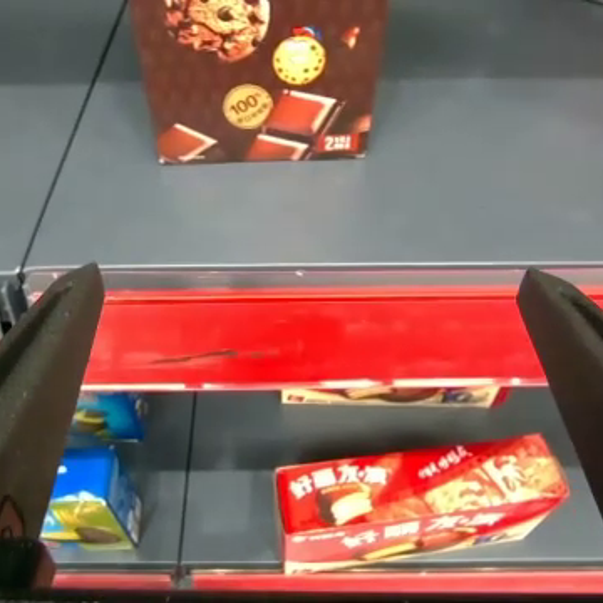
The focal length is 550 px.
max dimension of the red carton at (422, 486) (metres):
0.227
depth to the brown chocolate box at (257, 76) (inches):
8.1
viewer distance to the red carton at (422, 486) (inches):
17.2
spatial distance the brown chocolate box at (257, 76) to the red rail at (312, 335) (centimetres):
10.0
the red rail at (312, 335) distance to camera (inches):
8.1
